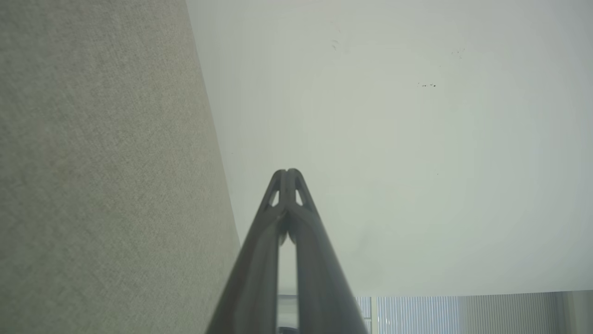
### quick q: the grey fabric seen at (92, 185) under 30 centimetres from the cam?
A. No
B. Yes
B.

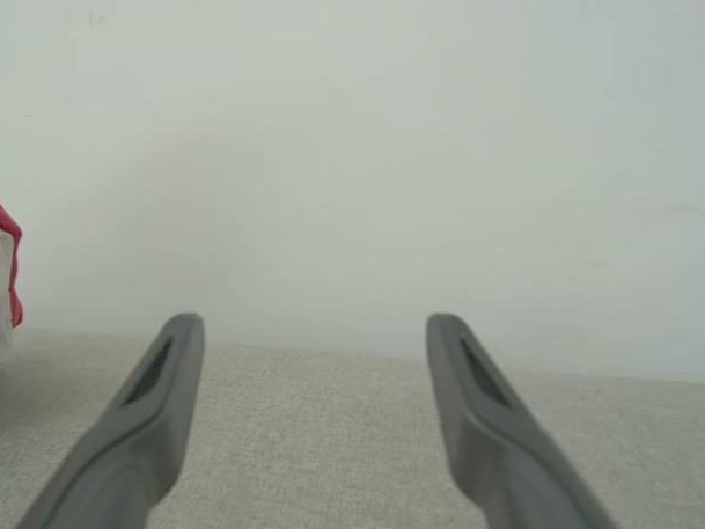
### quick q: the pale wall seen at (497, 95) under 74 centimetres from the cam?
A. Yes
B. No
A.

